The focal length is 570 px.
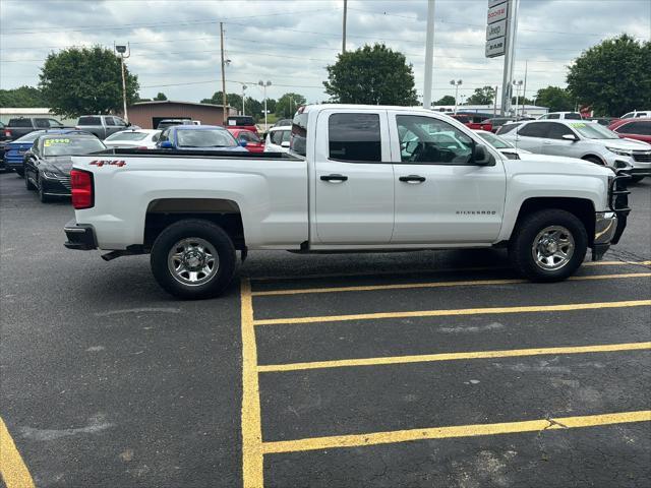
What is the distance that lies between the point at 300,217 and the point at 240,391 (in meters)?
2.31

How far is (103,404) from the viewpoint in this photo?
380 cm

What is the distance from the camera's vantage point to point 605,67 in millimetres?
40531

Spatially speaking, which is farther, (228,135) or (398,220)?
(228,135)

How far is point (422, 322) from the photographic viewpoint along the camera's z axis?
17.5 ft

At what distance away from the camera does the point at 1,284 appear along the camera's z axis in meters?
6.59

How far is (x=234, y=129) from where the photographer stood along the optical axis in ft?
87.0

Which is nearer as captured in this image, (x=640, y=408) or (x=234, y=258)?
(x=640, y=408)

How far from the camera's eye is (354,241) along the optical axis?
6094mm

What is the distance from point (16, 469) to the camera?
3127 mm

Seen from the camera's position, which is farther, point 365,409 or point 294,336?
point 294,336

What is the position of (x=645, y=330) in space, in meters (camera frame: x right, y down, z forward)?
(2.87, 0.78, 5.13)

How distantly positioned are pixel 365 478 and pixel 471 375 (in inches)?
58.9

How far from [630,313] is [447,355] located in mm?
2238

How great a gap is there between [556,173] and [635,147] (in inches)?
416

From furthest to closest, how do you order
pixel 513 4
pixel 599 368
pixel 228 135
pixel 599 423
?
pixel 513 4 → pixel 228 135 → pixel 599 368 → pixel 599 423

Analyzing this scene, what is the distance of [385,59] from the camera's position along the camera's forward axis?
45.2 m

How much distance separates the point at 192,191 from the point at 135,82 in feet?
168

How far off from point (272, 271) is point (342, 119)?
218 cm

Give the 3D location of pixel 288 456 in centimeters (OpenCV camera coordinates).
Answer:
(-21, 120, 322)

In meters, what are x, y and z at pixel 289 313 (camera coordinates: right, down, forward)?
(-0.35, 0.68, 5.61)

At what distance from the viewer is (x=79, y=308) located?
574 cm

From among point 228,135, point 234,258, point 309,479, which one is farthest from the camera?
point 228,135
